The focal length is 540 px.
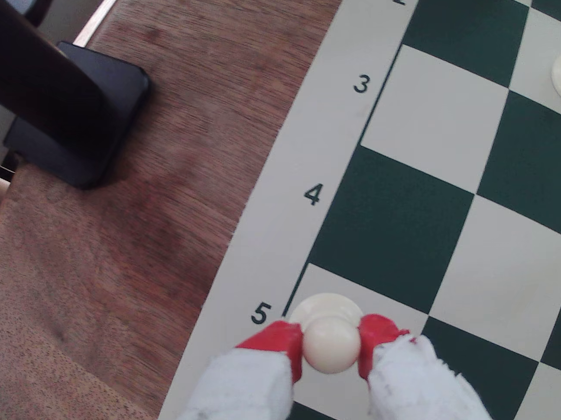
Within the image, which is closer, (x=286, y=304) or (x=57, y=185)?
(x=286, y=304)

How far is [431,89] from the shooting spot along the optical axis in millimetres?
155

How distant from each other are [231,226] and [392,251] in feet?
0.15

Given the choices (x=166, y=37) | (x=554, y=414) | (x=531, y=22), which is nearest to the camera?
(x=554, y=414)

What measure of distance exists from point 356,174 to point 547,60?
0.253ft

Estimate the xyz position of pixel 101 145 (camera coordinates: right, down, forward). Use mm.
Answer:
(-59, -21, 164)

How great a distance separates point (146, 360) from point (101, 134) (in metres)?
0.07

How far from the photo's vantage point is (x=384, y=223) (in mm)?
149

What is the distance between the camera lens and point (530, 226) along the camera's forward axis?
14.2cm

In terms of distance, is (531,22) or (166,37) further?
(166,37)

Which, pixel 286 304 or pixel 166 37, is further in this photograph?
pixel 166 37

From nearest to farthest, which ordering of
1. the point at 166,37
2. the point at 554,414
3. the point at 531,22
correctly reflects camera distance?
the point at 554,414
the point at 531,22
the point at 166,37

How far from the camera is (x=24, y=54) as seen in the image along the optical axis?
0.408 ft

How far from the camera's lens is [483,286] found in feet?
0.46

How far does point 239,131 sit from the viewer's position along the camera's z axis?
0.16 metres

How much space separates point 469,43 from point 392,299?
0.281 feet

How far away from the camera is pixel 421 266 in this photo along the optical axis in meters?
0.14

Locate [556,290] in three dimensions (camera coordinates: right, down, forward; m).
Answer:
(0.080, 0.023, 0.136)

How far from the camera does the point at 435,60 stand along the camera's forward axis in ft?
0.51

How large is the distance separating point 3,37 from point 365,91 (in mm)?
109

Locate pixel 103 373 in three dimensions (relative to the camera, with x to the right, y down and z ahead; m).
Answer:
(-0.057, 0.051, 0.154)

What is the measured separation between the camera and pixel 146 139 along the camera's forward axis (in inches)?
6.59

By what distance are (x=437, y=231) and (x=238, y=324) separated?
62 mm
